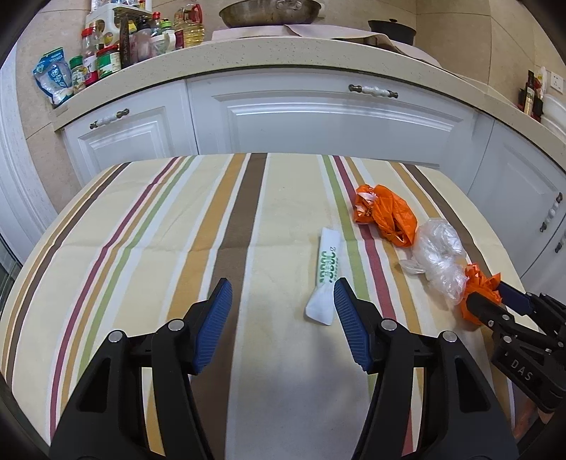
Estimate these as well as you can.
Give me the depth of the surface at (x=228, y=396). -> Looks like 11.2 centimeters.
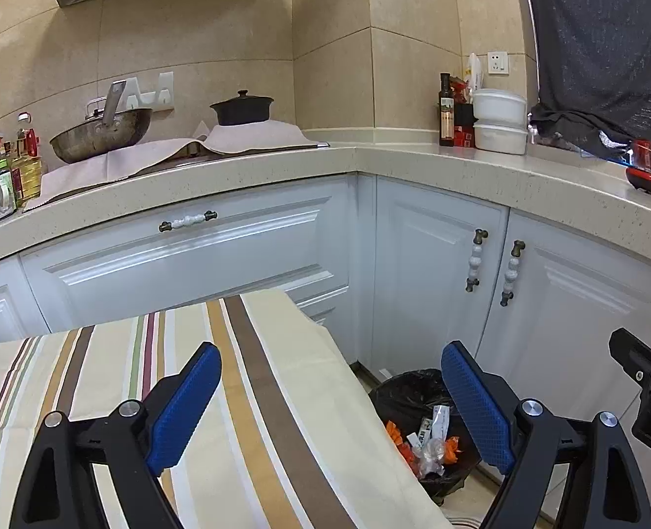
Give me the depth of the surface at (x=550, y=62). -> Looks like 64.7 centimeters.
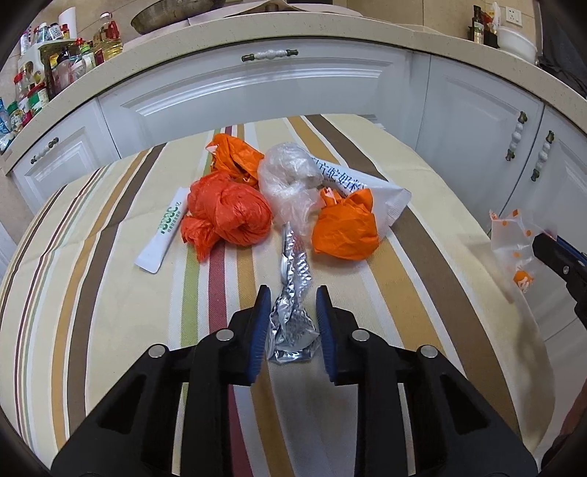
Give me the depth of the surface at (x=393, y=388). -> Looks like 5.1 centimeters.
